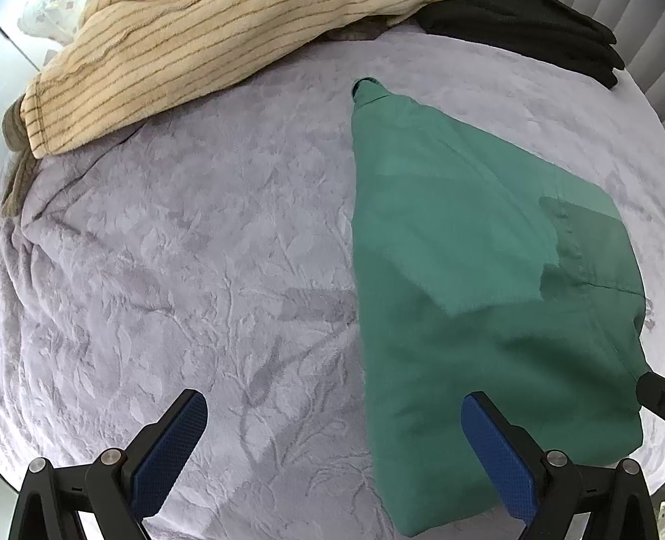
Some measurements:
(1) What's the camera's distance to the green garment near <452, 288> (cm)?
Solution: 18.2 centimeters
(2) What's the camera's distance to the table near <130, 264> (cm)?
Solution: 26.1 centimeters
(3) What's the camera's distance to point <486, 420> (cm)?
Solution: 8.3 centimeters
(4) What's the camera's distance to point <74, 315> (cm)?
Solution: 24.8 centimeters
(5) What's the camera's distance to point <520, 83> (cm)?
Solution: 28.8 centimeters
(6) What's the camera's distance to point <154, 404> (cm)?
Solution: 21.3 centimeters
